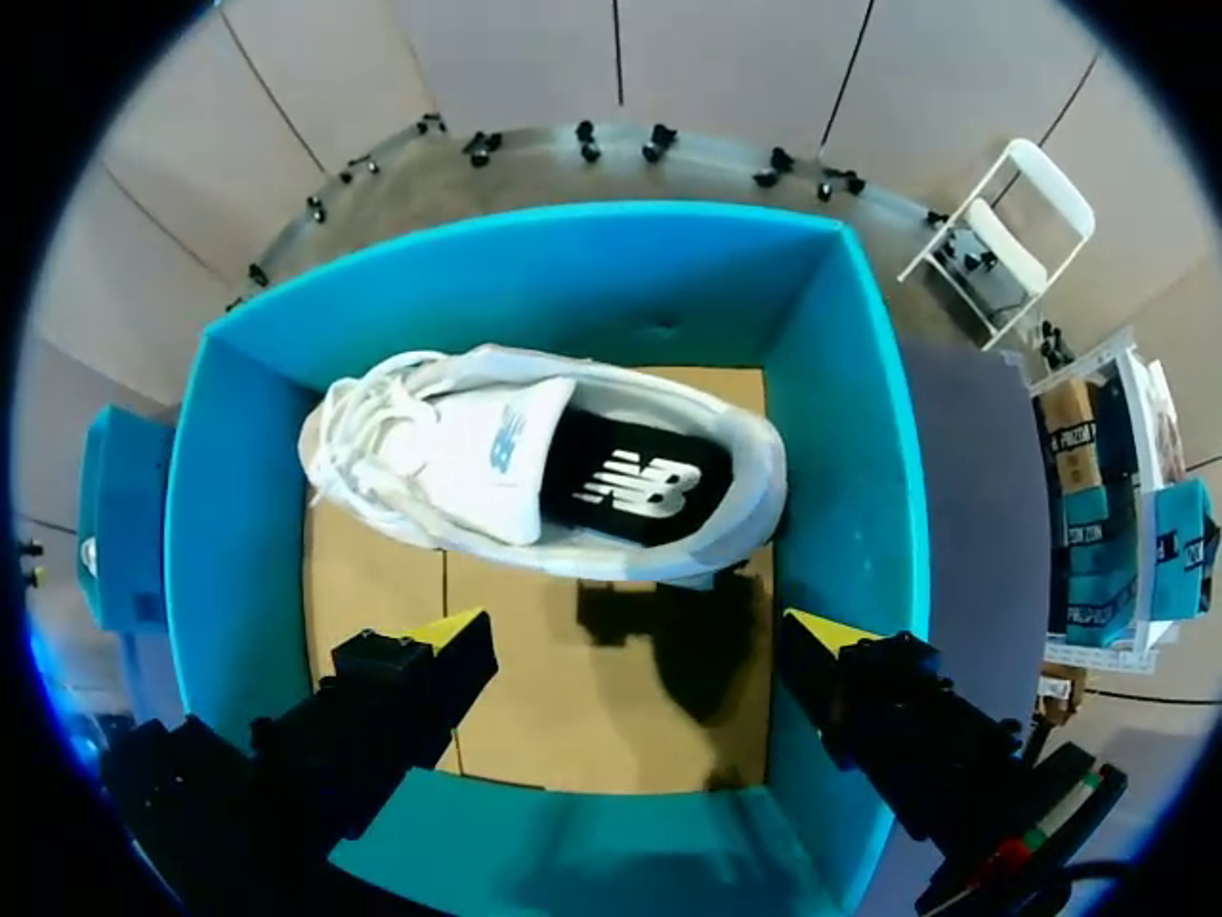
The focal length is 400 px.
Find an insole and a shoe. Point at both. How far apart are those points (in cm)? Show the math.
Insole: pixel (634, 482), depth ≈ 19.9 cm
Shoe: pixel (562, 467), depth ≈ 20.4 cm
Gap in the image plane ≈ 3.8 cm
Depth gap = 20.4 - 19.9 = 0.5 cm
Straight-line distance = √(gap in the image plane² + depth gap²) = √(3.8² + 0.5²) = 3.8 cm
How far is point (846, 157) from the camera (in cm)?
109.1
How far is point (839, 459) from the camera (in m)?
0.157
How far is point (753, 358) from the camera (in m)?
0.244
